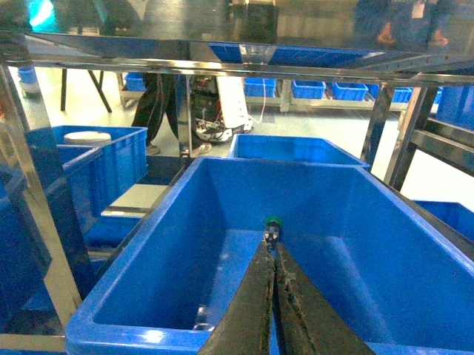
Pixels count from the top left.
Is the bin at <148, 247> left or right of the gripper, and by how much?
4.4 inches left.

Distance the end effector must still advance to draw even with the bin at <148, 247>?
6.4 inches.

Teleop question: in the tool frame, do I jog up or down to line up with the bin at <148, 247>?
Down.

